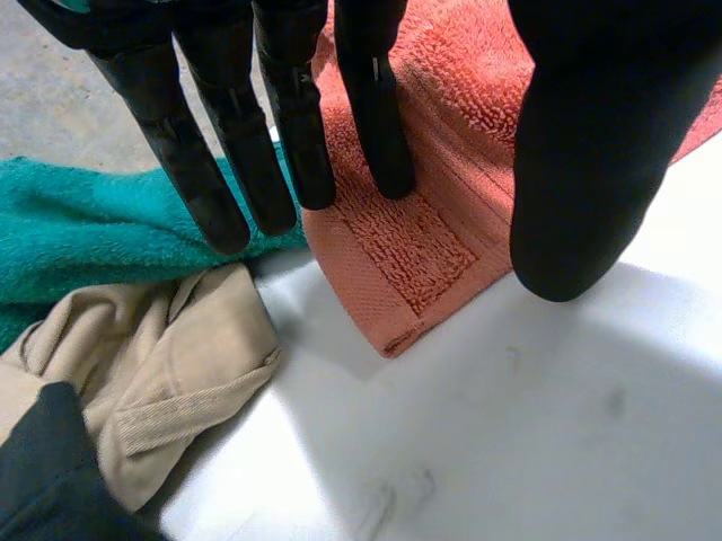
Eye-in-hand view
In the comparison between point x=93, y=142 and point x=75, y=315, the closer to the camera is point x=75, y=315.
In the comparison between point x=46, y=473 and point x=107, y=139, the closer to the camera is point x=46, y=473.
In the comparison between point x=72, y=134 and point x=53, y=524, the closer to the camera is point x=53, y=524.
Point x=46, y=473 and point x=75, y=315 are 4.3 in apart.
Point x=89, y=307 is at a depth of 8.3 in.
